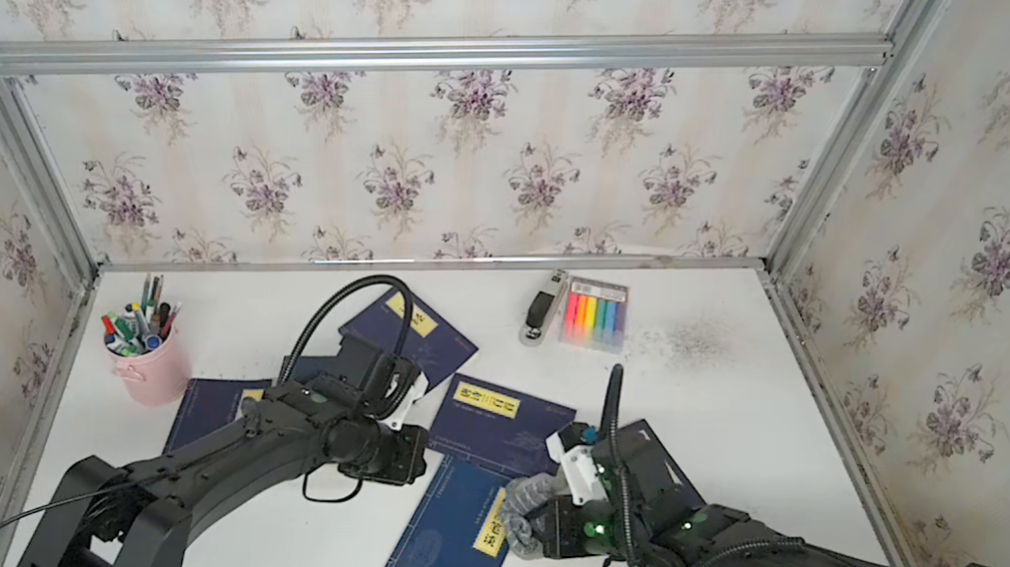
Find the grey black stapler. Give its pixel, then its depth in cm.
(540, 317), 109.9 cm
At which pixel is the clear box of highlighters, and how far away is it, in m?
(594, 313), 1.159 m
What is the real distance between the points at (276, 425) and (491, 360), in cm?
54.3
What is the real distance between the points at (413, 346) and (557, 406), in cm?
23.6
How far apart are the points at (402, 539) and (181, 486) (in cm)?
45.4
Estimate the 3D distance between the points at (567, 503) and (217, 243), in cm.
75.7
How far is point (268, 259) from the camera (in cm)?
126.4
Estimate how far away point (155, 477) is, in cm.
50.7
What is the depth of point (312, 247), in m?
1.256
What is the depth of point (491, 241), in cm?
126.2
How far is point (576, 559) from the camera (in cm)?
78.3
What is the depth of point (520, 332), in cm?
114.3
